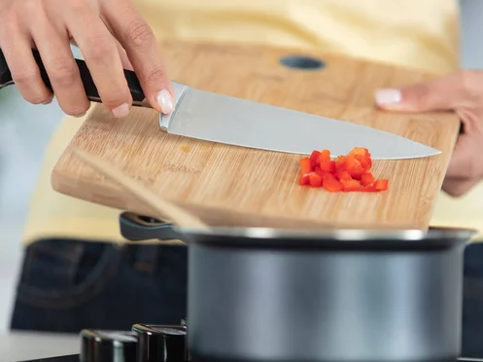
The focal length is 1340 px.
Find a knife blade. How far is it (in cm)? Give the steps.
Pixel: (278, 126)
Endpoints: (159, 115), (439, 152)
Span in pixels = √((439 - 159)² + (152 - 115)²) = 282 px
Actual span ≈ 19.8 cm
Depth = focal length · actual span / span in pixels = 1340 · 19.8 / 282 = 94.1 cm
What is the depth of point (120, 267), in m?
1.12
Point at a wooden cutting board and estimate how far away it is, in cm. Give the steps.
Pixel: (264, 171)
Endpoints: (63, 154), (454, 142)
Span in pixels = √((454 - 63)² + (154 - 142)²) = 391 px
Actual span ≈ 26.6 cm
Depth = focal length · actual span / span in pixels = 1340 · 26.6 / 391 = 91.2 cm
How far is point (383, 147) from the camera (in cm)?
92.6
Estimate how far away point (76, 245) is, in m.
1.12
